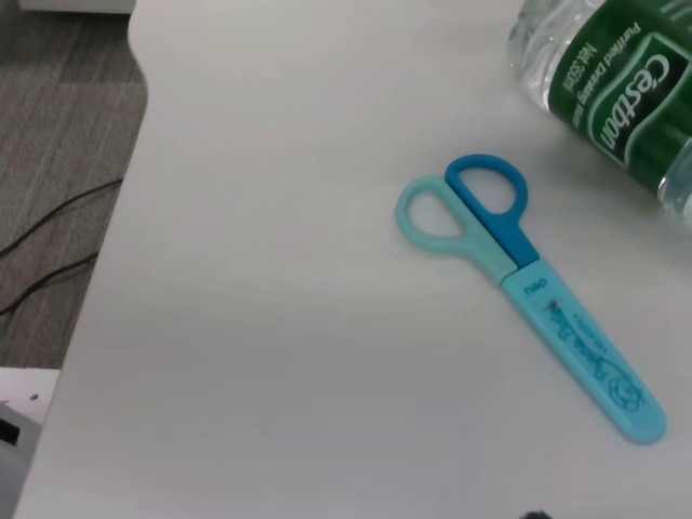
[request] whats closer to the camera the point at (252, 448) or the point at (49, 380)
[reply] the point at (252, 448)
[request] Depth estimate for the point at (456, 149), please. No need to be exact.
[reply] roughly 27 cm
[request] How much is the distance from the point at (49, 380) to the point at (155, 440)? No need to be exact.
[reply] roughly 68 cm
[request] Please tell me the depth of the point at (155, 440) as seen from the camera. No need to be exact.
[reply] roughly 22 cm
[request] Estimate depth: the point at (100, 45). No need to be exact.
[reply] roughly 148 cm
[request] Looking at this photo, what's the depth of the point at (279, 124)? No need to be exact.
[reply] roughly 29 cm
[request] If I'm looking through this camera, how far away is the point at (422, 307)? No need to be exact.
[reply] roughly 24 cm
